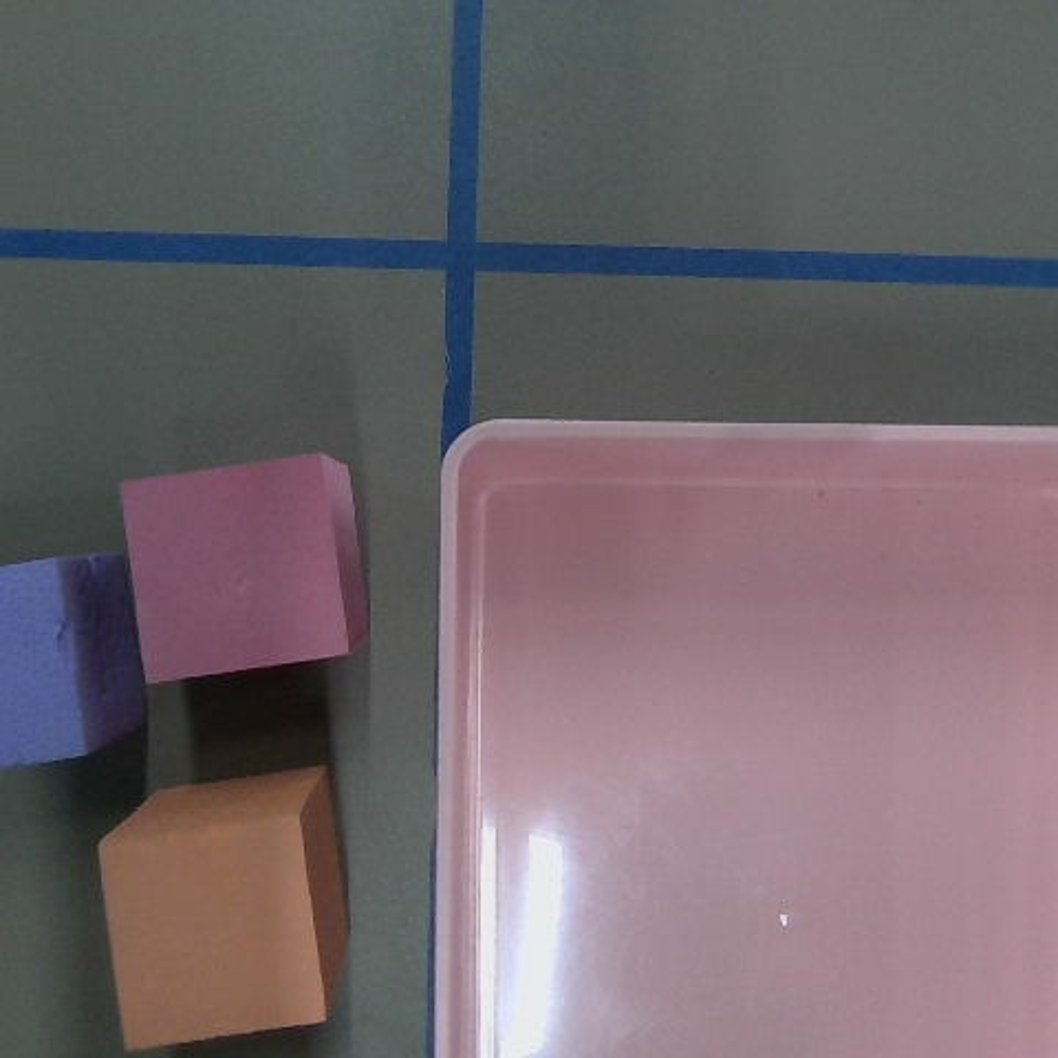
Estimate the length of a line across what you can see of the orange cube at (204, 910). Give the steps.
Real span ~ 7.4 cm
Edge pixels: (109, 924), (343, 891)
Apparent span = sqrt((343 - 109)**2 + (924 - 891)**2) = 236 px
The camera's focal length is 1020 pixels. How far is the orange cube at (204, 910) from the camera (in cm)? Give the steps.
Distance from the camera = focal length * real span / apparent span = 1020 * 7.4 / 236 = 32.0 cm
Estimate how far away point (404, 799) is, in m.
0.361
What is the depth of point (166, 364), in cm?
35.8
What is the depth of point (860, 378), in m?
0.366
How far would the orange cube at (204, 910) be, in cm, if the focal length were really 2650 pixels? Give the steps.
Distance from the camera = focal length * real span / apparent span = 2650 * 7.4 / 236 = 83.1 cm
